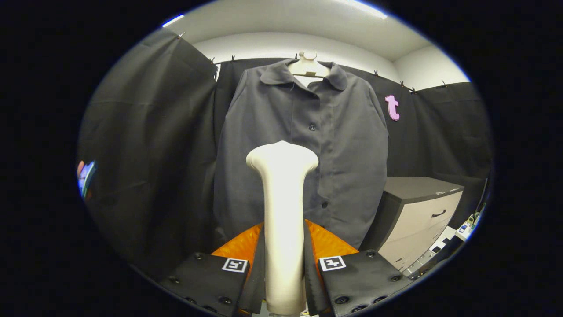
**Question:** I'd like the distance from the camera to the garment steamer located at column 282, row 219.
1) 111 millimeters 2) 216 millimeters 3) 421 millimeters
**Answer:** 1

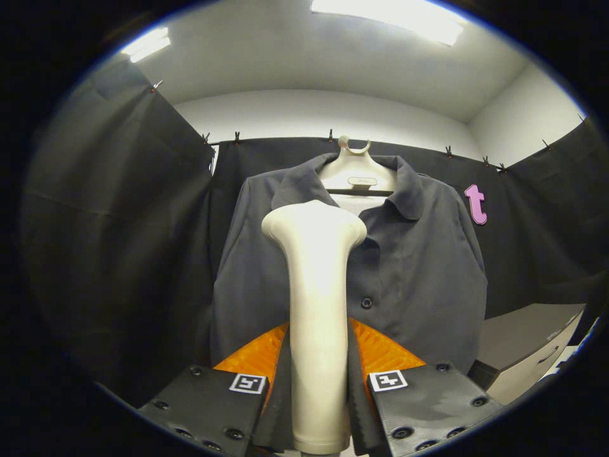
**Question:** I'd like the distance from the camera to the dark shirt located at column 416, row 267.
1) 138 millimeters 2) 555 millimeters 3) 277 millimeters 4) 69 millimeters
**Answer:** 3

